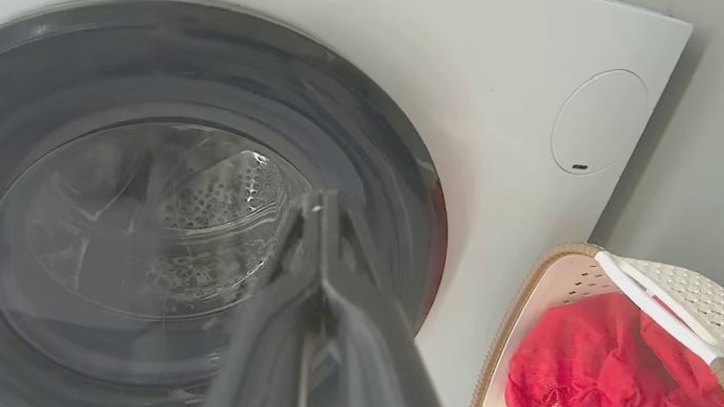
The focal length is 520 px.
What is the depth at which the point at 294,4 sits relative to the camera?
38.7 centimetres

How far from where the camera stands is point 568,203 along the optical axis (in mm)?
551

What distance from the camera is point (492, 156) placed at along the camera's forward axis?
0.500 metres

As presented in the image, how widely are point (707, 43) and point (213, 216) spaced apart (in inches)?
20.65

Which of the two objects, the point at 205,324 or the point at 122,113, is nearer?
the point at 122,113

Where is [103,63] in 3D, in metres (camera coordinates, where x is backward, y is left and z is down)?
(-0.362, 0.188, -0.102)

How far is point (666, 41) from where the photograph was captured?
0.488 metres

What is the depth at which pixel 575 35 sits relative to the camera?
1.512 ft

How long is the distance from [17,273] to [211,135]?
0.686ft

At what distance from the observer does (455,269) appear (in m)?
0.555

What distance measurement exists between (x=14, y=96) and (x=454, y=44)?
0.343 metres

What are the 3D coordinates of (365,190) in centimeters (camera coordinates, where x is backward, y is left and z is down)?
(-45.9, -0.3, -1.2)

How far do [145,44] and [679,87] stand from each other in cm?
51.8

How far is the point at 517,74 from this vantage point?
46.5cm

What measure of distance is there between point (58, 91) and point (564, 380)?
1.633 feet

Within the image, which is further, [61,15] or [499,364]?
[499,364]

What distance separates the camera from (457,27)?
0.430 m

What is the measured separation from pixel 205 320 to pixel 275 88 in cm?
30.0

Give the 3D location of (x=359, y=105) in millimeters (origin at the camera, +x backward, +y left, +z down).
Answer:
(-416, 2, -81)

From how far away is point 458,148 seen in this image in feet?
1.591

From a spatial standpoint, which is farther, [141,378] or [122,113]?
[141,378]
